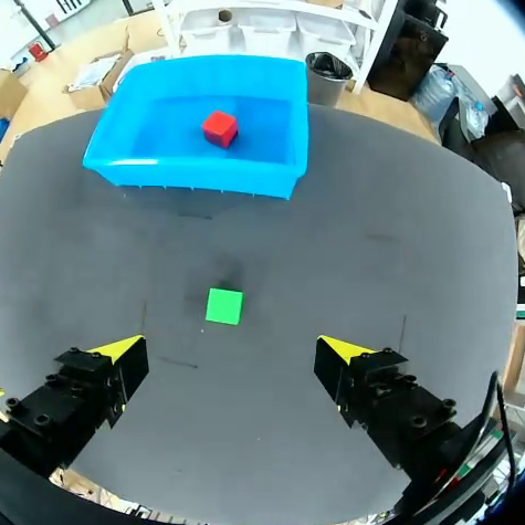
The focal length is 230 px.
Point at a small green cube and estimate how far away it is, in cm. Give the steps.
Location: (223, 303)
Edge pixels: (207, 303), (240, 309)
Size in the image = √((240 - 207)² + (309 - 303)²) = 34 px
True size ≈ 3.0 cm
Distance from the camera = focal length · true size / size in the image = 230 · 3.0 / 34 = 20.3 cm
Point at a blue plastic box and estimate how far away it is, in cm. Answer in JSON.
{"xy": [147, 143], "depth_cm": 26.3}
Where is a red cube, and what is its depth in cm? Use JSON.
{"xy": [221, 126], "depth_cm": 22.4}
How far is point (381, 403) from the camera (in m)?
0.05
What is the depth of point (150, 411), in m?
0.22
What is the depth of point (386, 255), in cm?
22.6
